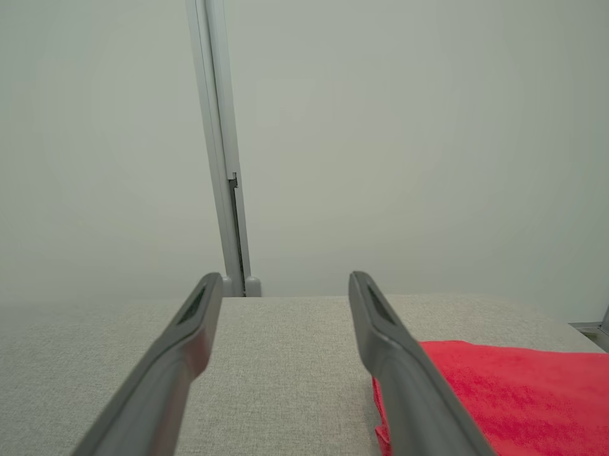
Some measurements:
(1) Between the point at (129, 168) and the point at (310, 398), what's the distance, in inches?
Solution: About 26.3 inches
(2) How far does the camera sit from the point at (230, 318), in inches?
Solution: About 15.5 inches
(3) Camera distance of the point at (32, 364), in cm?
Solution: About 30.2 centimeters
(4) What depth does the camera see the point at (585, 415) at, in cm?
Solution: About 18.8 centimeters
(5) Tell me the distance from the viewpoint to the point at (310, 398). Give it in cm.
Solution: About 26.7 centimeters
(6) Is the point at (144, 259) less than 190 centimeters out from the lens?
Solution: Yep
